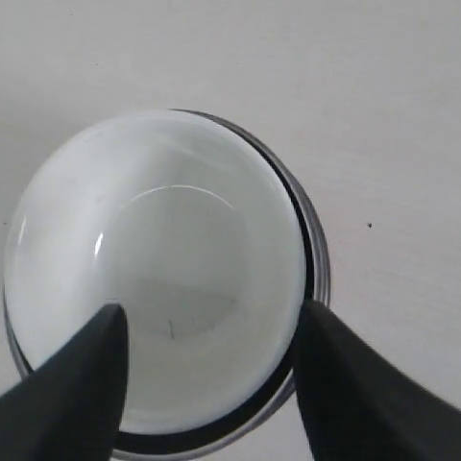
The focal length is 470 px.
**Question:** Sideways adjustment for the steel bowls @ 322,259? Answer in cm. Use signs: + is right.
**Answer:** +6.0

**Question:** How far does the hand need to go straight ahead to be even with the steel bowls @ 322,259? Answer in cm.
**Answer:** 12.4

